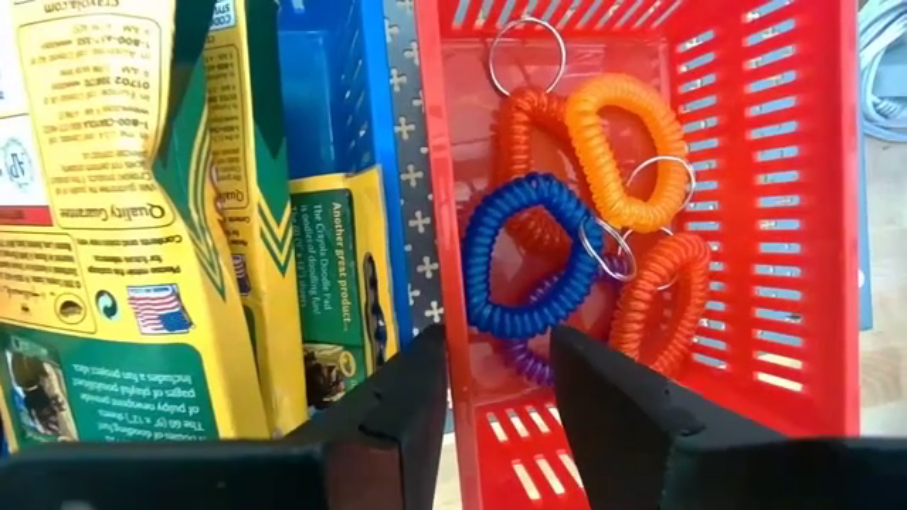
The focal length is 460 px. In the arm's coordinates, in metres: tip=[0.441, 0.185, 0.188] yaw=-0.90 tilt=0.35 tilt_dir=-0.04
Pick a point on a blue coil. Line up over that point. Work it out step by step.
Blue coil: pixel (515, 323)
Spot straight below the gripper: (459, 308)
Gap right in the image ≈ 0.019 m
Gap up in the image ≈ -0.006 m
Image right, in the arm's axes = (cos(yaw), sin(yaw)) = (cos(-0.90), sin(-0.90)) = (0.622, -0.783)
Image up, in the arm's axes = (-sin(yaw), cos(yaw)) = (0.783, 0.622)
Move = gap right * image right + gap up * image up = 0.019 * (0.622, -0.783) + (-0.006) * (0.783, 0.622) = (0.007, -0.019) m
Goal = tip + move = (0.441, 0.185) + (0.007, -0.019) = (0.448, 0.166) m
Distance to move = sqrt(0.007^2 + (-0.019)^2) = 0.02025 m
Already lined up (within 0.02 m)? 0.02025 >= 0.02, so no
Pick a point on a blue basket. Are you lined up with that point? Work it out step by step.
Blue basket: pixel (337, 115)
Spot straight below the gripper: (459, 308)
Gap right in the image ≈ -0.037 m
Gap up in the image ≈ 0.061 m
Image right, in the arm's axes = (cos(yaw), sin(yaw)) = (cos(-0.90), sin(-0.90)) = (0.622, -0.783)
Image up, in the arm's axes = (-sin(yaw), cos(yaw)) = (0.783, 0.622)
Move = gap right * image right + gap up * image up = -0.037 * (0.622, -0.783) + 0.061 * (0.783, 0.622) = (0.025, 0.067) m
Goal = tip + move = (0.441, 0.185) + (0.025, 0.067) = (0.466, 0.252) m
Distance to move = sqrt(0.025^2 + 0.067^2) = 0.072 m
Lined up (within 0.02 m)? 0.072 >= 0.02, so no
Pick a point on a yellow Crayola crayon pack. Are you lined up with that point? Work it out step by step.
Yellow Crayola crayon pack: pixel (128, 361)
Spot straight below the gripper: (459, 308)
Gap right in the image ≈ -0.076 m
Gap up in the image ≈ 0.001 m
Image right, in the arm's axes = (cos(yaw), sin(yaw)) = (cos(-0.90), sin(-0.90)) = (0.622, -0.783)
Image up, in the arm's axes = (-sin(yaw), cos(yaw)) = (0.783, 0.622)
Move = gap right * image right + gap up * image up = -0.076 * (0.622, -0.783) + 0.001 * (0.783, 0.622) = (-0.046, 0.060) m
Goal = tip + move = (0.441, 0.185) + (-0.046, 0.060) = (0.395, 0.245) m
Distance to move = sqrt((-0.046)^2 + 0.060^2) = 0.076 m
Lined up (within 0.02 m)? 0.076 >= 0.02, so no
